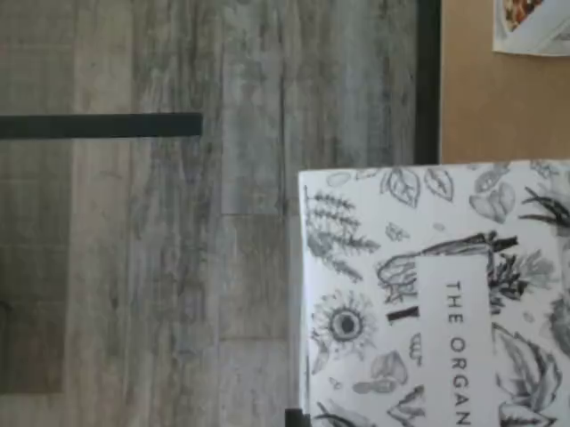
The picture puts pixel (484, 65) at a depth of 34.7 centimeters.
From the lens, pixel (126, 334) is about 41.5 centimeters away.
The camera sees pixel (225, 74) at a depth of 42.4 centimeters.
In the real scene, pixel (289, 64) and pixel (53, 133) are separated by 19.3 centimeters, point to point.
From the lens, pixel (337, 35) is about 42.5 centimeters away.
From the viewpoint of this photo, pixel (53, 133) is 42.5 centimeters away.
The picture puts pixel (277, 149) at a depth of 42.0 centimeters.
